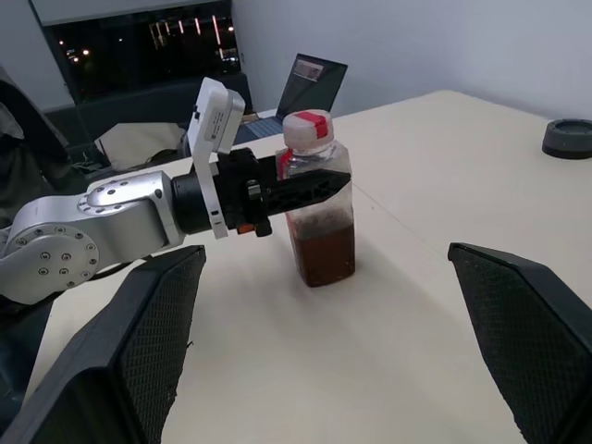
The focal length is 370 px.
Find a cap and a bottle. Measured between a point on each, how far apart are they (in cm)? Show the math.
Cap: at (307, 129), depth ~ 27.8 cm
Bottle: at (321, 227), depth ~ 32.8 cm
Gap across the image ~ 7.6 cm
Depth gap = 32.8 - 27.8 = 5.0 cm
Total distance = sqrt(gap across the image**2 + depth gap**2) = sqrt(7.6**2 + 5.0**2) = 9.1 cm
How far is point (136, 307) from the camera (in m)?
0.066
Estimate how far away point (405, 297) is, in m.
0.328
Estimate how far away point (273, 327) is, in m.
0.319
